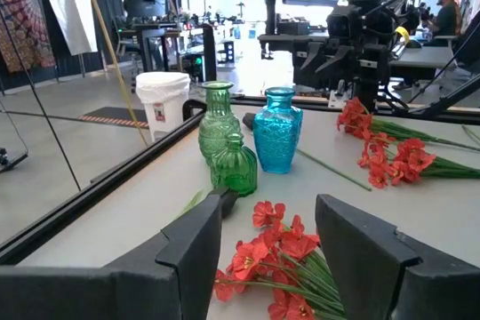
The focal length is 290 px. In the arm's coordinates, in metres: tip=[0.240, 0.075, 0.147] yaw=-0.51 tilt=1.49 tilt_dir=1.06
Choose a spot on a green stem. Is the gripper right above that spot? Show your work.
Green stem: pixel (304, 154)
Spot straight below the gripper: below the picture
Error right in the picture ≈ 0.099 m
Error up in the picture ≈ 0.389 m
Picture right, in the arm's axes = (cos(yaw), sin(yaw)) = (cos(-0.51), sin(-0.51)) = (0.873, -0.488)
Picture up, in the arm's axes = (-sin(yaw), cos(yaw)) = (0.488, 0.873)
Move = error right * picture right + error up * picture up = 0.099 * (0.873, -0.488) + 0.389 * (0.488, 0.873) = (0.276, 0.291) m
Target = tip + move = (0.240, 0.075) + (0.276, 0.291) = (0.516, 0.366) m
Length of the move = sqrt(0.276^2 + 0.291^2) = 0.401 m
Lined up (within 0.02 m)? 0.401 >= 0.02, so no
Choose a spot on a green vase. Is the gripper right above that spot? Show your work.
Green vase: pixel (235, 163)
Spot straight below the gripper: below the picture
Error right in the picture ≈ -0.022 m
Error up in the picture ≈ 0.266 m
Picture right, in the arm's axes = (cos(yaw), sin(yaw)) = (cos(-0.51), sin(-0.51)) = (0.873, -0.488)
Picture up, in the arm's axes = (-sin(yaw), cos(yaw)) = (0.488, 0.873)
Move = error right * picture right + error up * picture up = -0.022 * (0.873, -0.488) + 0.266 * (0.488, 0.873) = (0.111, 0.243) m
Target = tip + move = (0.240, 0.075) + (0.111, 0.243) = (0.351, 0.318) m
Length of the move = sqrt(0.111^2 + 0.243^2) = 0.267 m
Lined up (within 0.02 m)? 0.267 >= 0.02, so no
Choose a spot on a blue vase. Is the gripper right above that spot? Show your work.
Blue vase: pixel (278, 119)
Spot straight below the gripper: below the picture
Error right in the picture ≈ 0.042 m
Error up in the picture ≈ 0.317 m
Picture right, in the arm's axes = (cos(yaw), sin(yaw)) = (cos(-0.51), sin(-0.51)) = (0.873, -0.488)
Picture up, in the arm's axes = (-sin(yaw), cos(yaw)) = (0.488, 0.873)
Move = error right * picture right + error up * picture up = 0.042 * (0.873, -0.488) + 0.317 * (0.488, 0.873) = (0.191, 0.256) m
Target = tip + move = (0.240, 0.075) + (0.191, 0.256) = (0.431, 0.331) m
Length of the move = sqrt(0.191^2 + 0.256^2) = 0.319 m
Lined up (within 0.02 m)? 0.319 >= 0.02, so no
